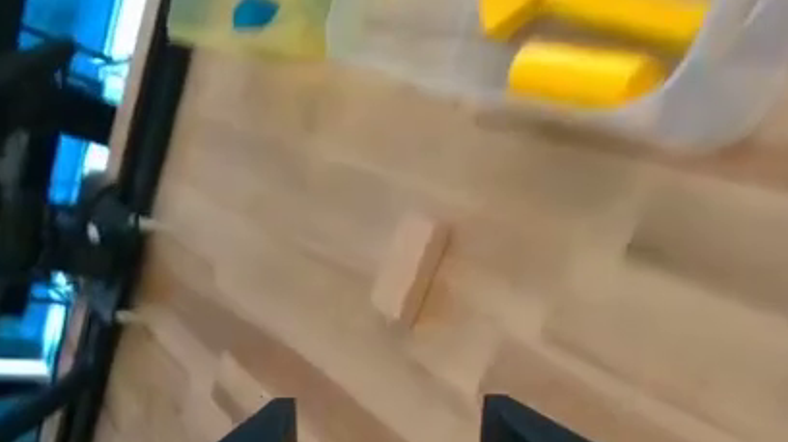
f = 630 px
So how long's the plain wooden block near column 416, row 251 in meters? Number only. 0.061
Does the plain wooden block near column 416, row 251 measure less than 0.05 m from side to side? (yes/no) Yes.
